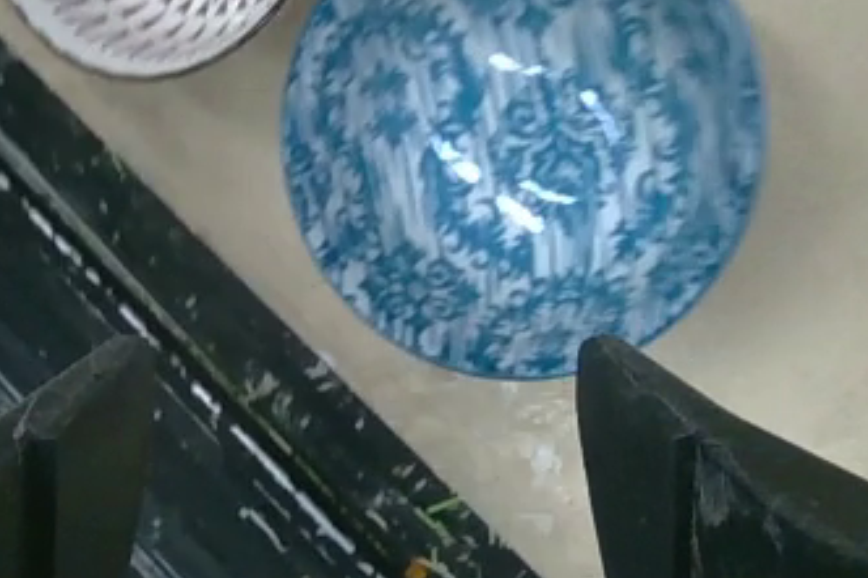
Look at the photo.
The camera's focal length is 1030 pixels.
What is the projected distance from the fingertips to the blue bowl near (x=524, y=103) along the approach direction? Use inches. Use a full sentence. Along where the gripper points, the separation between its tips and the blue bowl near (x=524, y=103) is 5.2 in.
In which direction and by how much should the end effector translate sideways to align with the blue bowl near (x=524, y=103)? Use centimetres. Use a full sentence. Taken left-right from the claw, the blue bowl near (x=524, y=103) is located 4.5 cm to the right.
